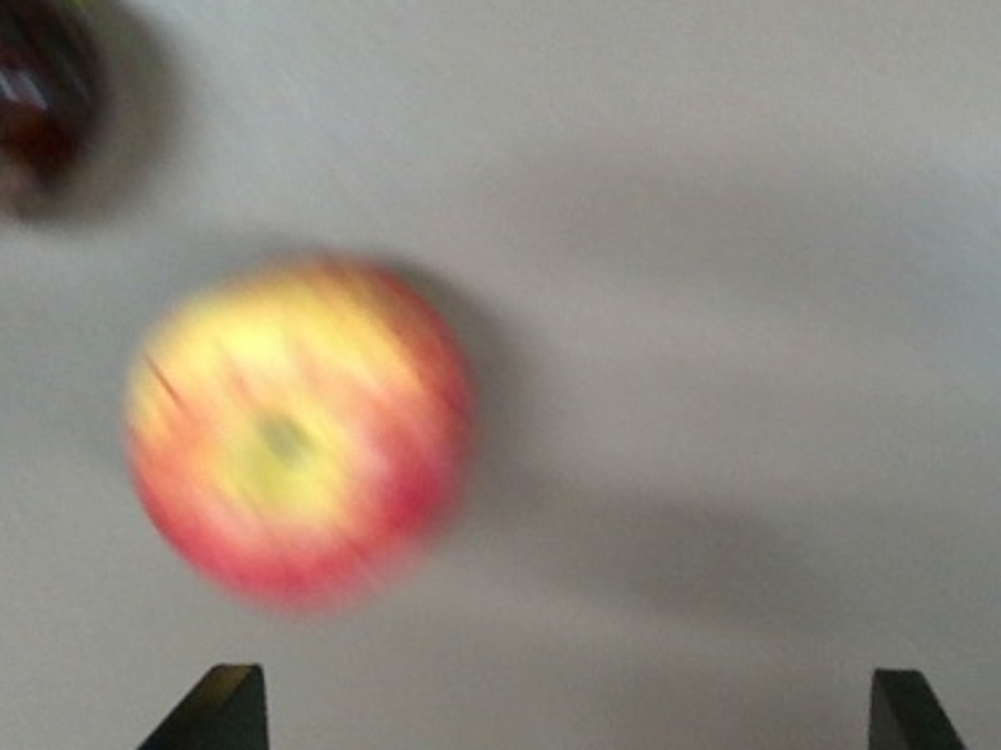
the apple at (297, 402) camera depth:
20.3 centimetres.
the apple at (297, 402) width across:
6.9 centimetres.
